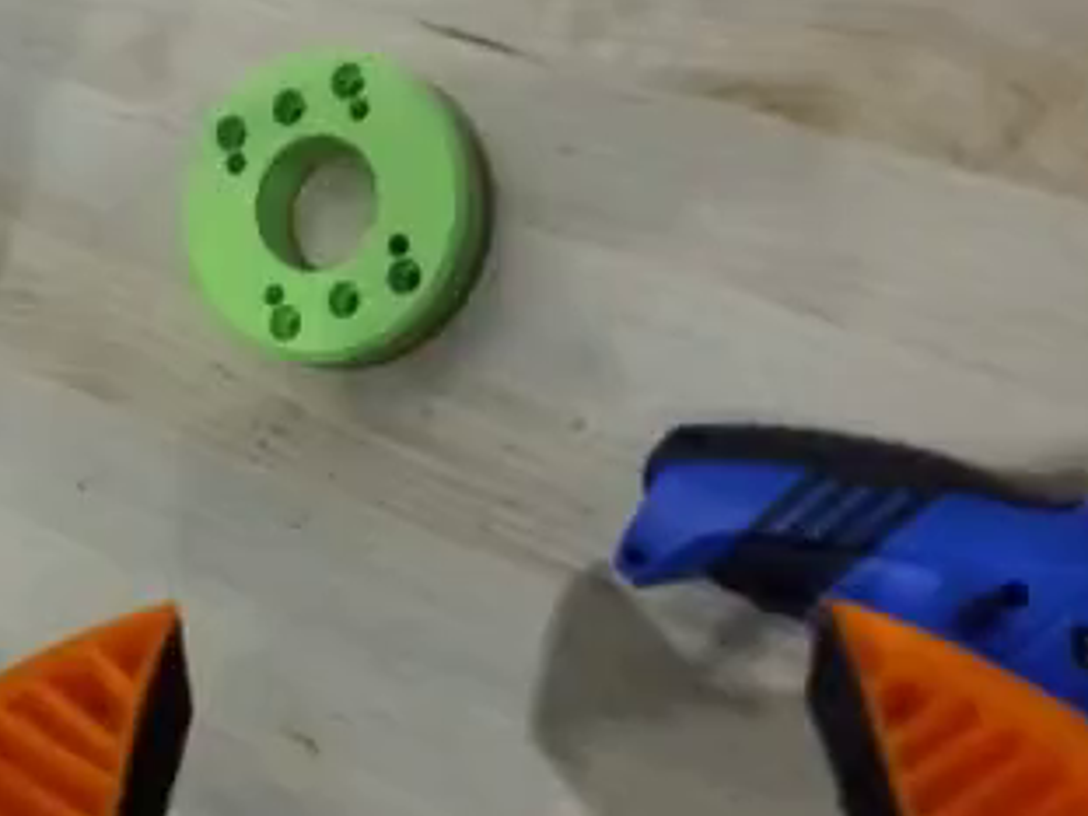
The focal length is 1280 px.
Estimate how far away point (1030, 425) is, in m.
0.32
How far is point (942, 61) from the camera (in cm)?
32.5
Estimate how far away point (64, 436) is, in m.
0.41
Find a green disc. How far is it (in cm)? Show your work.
Location: (323, 106)
Opposite edges: (335, 54), (335, 362)
Apparent size = 362 - 54 = 308 px
True size: about 8.5 cm
Depth = focal length * true size / apparent size = 1280 * 8.5 / 308 = 35.3 cm
